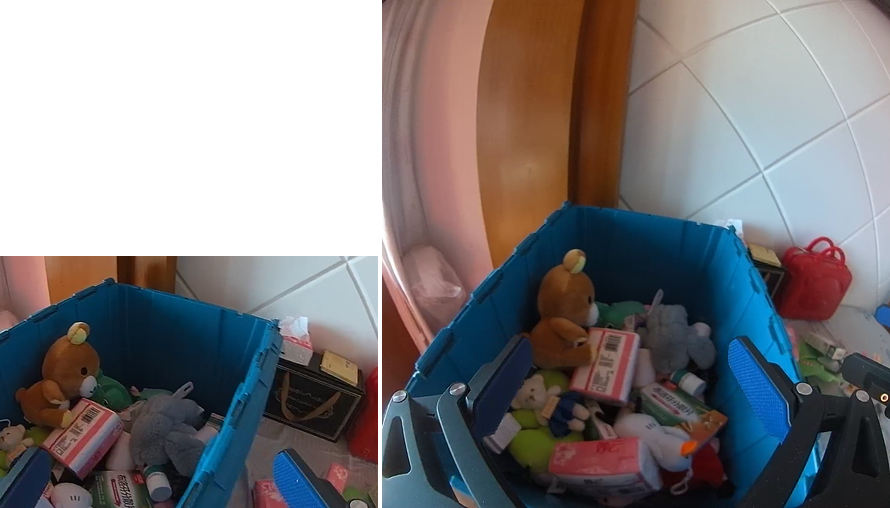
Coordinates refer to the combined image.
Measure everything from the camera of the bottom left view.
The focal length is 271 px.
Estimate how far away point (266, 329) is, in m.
0.47
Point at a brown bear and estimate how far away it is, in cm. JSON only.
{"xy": [68, 376], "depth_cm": 43.9}
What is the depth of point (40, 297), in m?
1.15
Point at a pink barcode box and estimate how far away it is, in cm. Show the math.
Pixel: (84, 434)
Opposite edges: (70, 423), (105, 453)
Span in the image = sqrt((105 - 70)^2 + (453 - 423)^2) = 46 px
Physical span ≈ 7.4 cm
Depth = focal length * physical span / span in the image = 271 * 7.4 / 46 = 43.6 cm
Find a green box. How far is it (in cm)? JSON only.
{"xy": [121, 500], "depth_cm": 35.2}
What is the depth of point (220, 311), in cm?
52.8
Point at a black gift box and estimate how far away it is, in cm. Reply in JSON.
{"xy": [310, 404], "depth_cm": 59.3}
